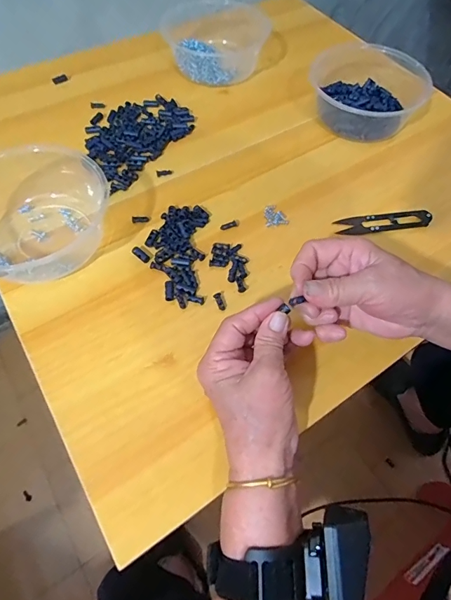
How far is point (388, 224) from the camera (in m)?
0.412
